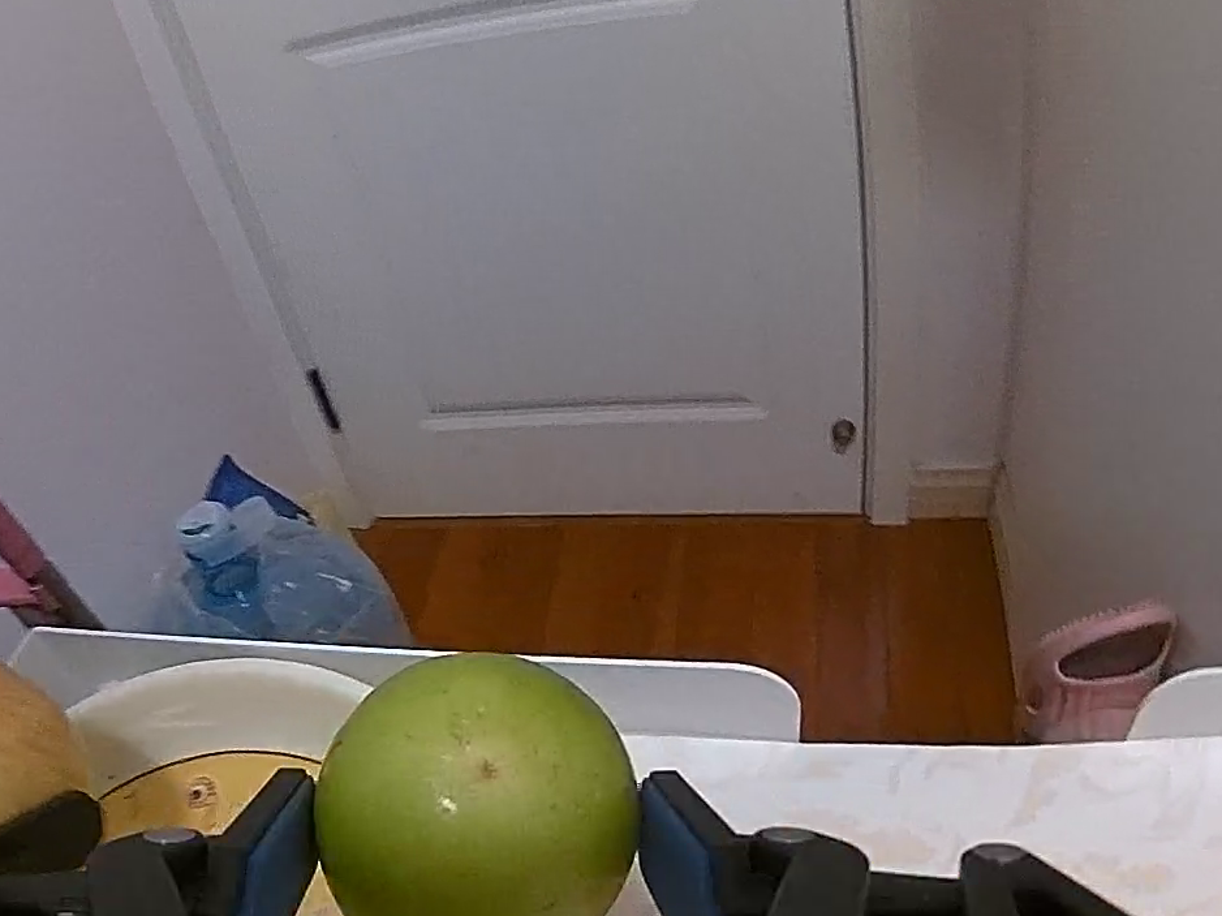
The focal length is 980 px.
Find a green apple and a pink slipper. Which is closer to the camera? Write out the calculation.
Green apple: pixel (478, 816), depth ≈ 12.0 cm
Pink slipper: pixel (1096, 657), depth ≈ 59.8 cm
Depths: 12.0 < 59.8
Closer to the camera: green apple
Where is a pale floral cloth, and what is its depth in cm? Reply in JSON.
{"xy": [1042, 816], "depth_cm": 24.1}
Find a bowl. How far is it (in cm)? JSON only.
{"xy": [224, 692], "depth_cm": 31.5}
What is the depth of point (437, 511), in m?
1.55
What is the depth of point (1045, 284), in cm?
89.7
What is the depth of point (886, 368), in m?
1.15
